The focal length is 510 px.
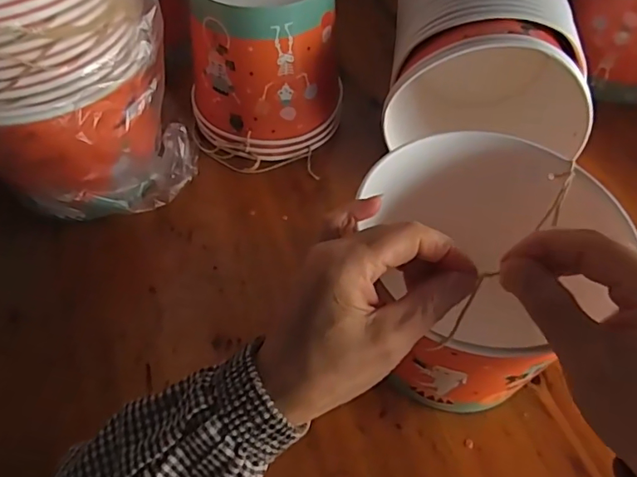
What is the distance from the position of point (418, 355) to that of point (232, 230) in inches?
8.63

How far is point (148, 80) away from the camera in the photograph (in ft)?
1.34

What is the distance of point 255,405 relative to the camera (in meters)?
0.24

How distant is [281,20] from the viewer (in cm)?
41.8

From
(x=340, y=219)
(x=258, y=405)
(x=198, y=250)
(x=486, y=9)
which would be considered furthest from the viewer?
(x=198, y=250)

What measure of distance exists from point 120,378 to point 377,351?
0.23 meters

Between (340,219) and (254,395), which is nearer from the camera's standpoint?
(254,395)

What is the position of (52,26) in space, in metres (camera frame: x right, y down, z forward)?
(-0.168, -0.134, 0.312)

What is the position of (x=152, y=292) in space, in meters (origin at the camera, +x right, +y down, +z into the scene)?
(-0.139, 0.044, 0.429)

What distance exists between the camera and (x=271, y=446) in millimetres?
245

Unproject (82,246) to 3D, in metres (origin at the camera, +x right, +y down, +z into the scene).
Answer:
(-0.215, 0.007, 0.464)

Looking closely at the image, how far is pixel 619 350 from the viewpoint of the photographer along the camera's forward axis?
215 millimetres

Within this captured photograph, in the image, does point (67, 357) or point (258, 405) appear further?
point (67, 357)

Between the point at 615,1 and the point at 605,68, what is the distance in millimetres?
78

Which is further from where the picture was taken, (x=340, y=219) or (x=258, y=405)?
(x=340, y=219)

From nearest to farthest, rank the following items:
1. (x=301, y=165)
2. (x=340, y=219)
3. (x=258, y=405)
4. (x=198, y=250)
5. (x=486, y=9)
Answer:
(x=258, y=405) → (x=340, y=219) → (x=486, y=9) → (x=198, y=250) → (x=301, y=165)

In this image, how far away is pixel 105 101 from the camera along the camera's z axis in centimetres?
37.0

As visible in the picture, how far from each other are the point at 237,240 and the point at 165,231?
0.228 feet

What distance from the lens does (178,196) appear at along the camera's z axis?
489 millimetres

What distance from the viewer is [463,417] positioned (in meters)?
0.37

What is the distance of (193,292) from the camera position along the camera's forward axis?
42.6 cm

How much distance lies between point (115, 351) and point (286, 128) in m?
0.25

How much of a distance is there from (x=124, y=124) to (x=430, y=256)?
10.96 inches
